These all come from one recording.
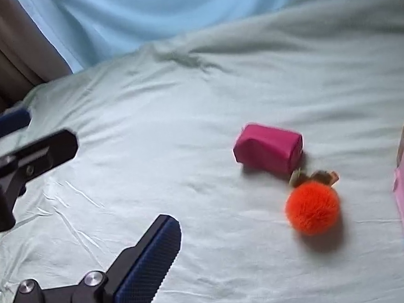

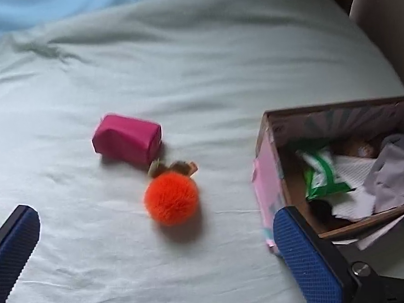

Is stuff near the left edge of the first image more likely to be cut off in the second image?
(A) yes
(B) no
(A) yes
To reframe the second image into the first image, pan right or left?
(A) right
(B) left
(B) left
